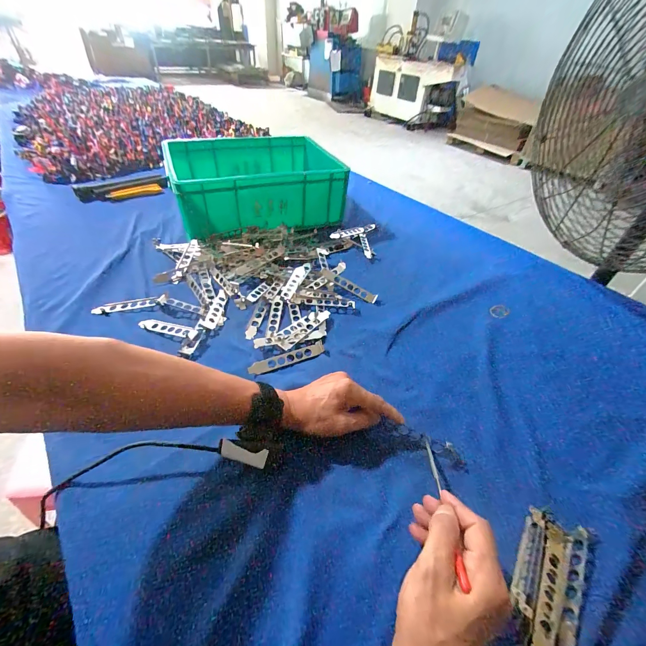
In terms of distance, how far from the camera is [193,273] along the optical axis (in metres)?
0.629

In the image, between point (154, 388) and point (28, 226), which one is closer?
point (154, 388)

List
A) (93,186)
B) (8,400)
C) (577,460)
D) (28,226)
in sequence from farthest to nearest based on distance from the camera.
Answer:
(93,186)
(28,226)
(577,460)
(8,400)

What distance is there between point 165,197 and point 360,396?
837mm

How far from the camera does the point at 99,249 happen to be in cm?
70.3

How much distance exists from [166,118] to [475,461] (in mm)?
1823

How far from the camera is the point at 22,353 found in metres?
0.220

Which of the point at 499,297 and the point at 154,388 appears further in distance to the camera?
the point at 499,297

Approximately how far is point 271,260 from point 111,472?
1.484 feet

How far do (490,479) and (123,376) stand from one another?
1.345ft

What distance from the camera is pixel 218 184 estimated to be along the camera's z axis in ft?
2.110

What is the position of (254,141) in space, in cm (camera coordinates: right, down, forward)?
(-19.1, -50.9, 86.1)

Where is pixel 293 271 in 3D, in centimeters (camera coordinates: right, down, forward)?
(-6.0, -10.6, 63.1)

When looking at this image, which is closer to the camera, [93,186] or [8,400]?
[8,400]

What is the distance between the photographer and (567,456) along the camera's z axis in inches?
15.49

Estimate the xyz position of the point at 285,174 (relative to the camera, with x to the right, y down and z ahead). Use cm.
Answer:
(-8.5, -33.5, 69.2)

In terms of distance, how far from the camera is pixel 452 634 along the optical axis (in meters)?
0.212

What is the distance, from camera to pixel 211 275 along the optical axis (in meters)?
0.626

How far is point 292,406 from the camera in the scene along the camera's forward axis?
36.2cm

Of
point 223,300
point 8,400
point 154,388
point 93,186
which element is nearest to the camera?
point 8,400

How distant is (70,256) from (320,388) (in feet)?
2.199

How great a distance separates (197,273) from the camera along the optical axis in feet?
2.079

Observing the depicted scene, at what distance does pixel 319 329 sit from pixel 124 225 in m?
0.615
